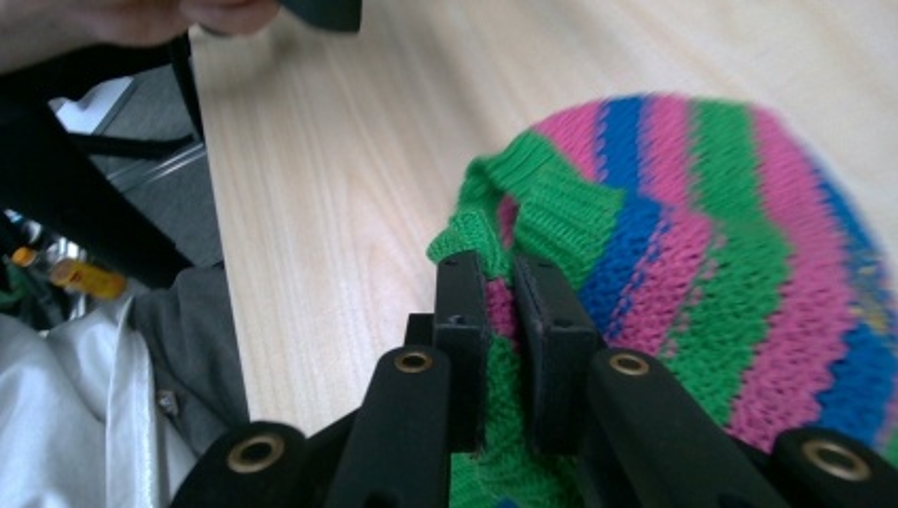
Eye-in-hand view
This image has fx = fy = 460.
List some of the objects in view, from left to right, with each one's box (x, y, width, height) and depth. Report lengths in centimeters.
black chair: [0, 38, 203, 250], 34.3 cm
yellow bottle: [11, 248, 116, 50], 102.2 cm

